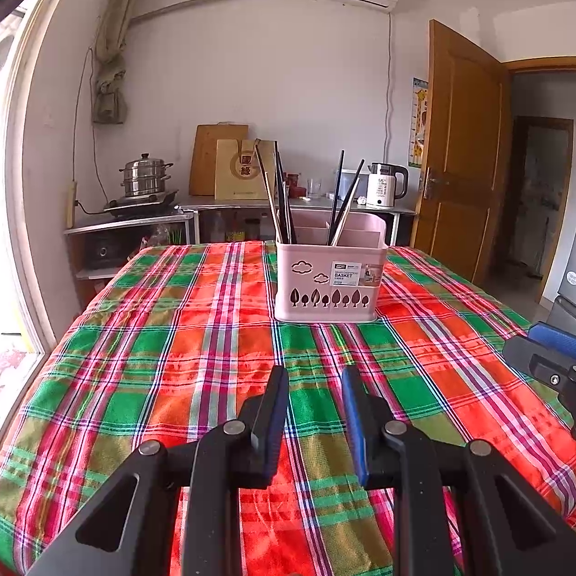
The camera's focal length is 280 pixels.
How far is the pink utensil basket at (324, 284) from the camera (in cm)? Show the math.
True size ~ 13.9 cm
Edges: (277, 265), (383, 269)
Apparent size = sqrt((383 - 277)**2 + (269 - 265)**2) = 106 px
Depth = focal length * true size / apparent size = 280 * 13.9 / 106 = 36.7 cm
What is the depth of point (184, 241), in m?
1.213
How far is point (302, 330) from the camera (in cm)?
36.4
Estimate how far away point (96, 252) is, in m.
1.150
